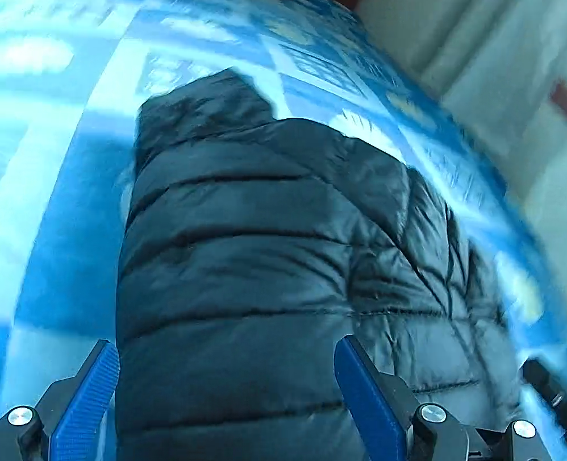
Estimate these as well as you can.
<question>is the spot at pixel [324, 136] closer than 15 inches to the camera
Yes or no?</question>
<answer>Yes</answer>
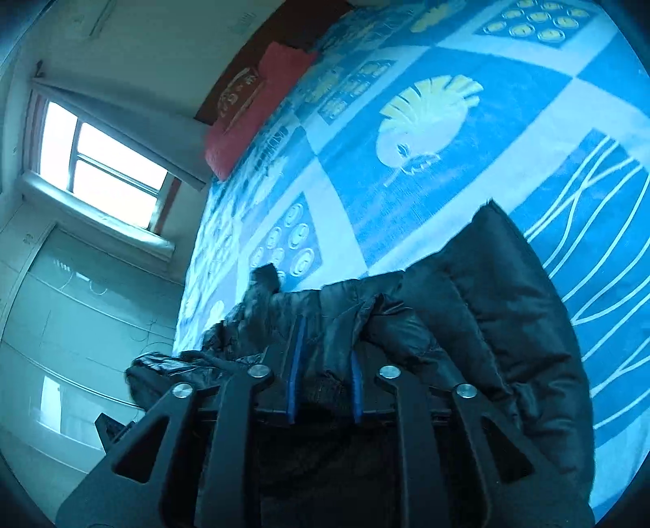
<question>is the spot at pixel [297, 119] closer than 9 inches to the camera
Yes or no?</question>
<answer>No</answer>
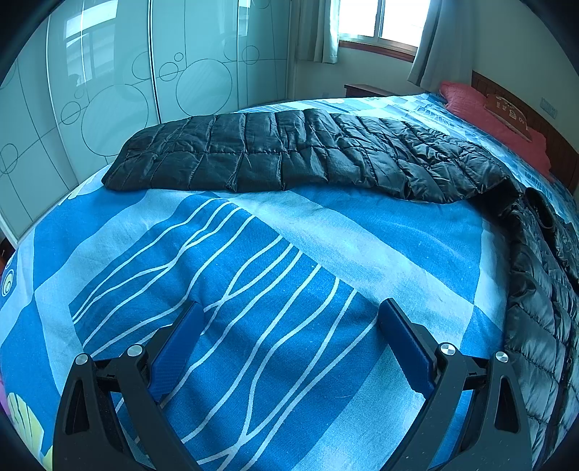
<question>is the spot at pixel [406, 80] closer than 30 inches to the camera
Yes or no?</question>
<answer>No</answer>
